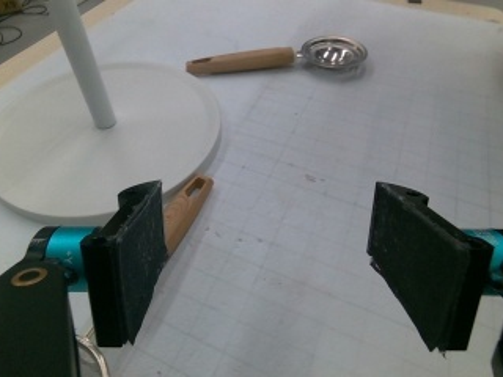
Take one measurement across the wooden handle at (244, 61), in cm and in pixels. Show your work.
Physical size ~ 12.0 cm
Edge pixels: (186, 68), (295, 55)
Size in the image = sqrt((295 - 186)**2 + (68 - 55)**2) = 110 px
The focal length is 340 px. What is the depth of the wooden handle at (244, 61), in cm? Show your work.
Distance = focal length * physical size / size in the image = 340 * 12.0 / 110 = 37.1 cm
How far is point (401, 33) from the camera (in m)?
0.441
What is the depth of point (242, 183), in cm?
27.7
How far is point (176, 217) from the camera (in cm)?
23.4
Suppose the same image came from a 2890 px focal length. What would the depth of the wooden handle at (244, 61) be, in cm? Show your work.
Distance = focal length * physical size / size in the image = 2890 * 12.0 / 110 = 315.3 cm
